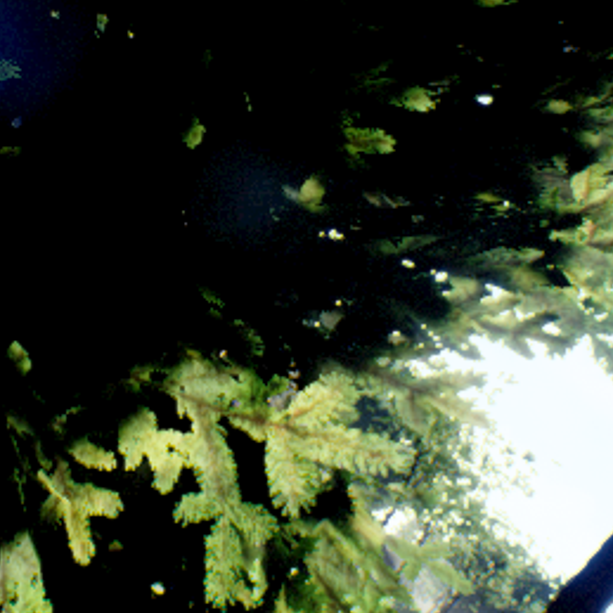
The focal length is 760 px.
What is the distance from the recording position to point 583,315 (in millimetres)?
3538

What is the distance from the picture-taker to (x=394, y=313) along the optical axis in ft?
12.0

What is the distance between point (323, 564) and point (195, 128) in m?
2.47

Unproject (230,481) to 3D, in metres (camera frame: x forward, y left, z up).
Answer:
(2.63, 0.27, -0.54)

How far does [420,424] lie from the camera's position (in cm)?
380

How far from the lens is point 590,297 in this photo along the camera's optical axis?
4.57 meters

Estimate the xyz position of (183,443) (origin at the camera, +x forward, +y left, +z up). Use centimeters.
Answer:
(276, 44, -45)

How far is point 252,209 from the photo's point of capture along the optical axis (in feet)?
10.1

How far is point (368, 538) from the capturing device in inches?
151

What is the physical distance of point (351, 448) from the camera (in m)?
2.59

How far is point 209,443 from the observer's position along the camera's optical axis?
273cm

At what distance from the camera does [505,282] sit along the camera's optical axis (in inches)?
135

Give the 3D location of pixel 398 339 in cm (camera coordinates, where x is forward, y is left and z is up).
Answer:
(396, -41, -12)
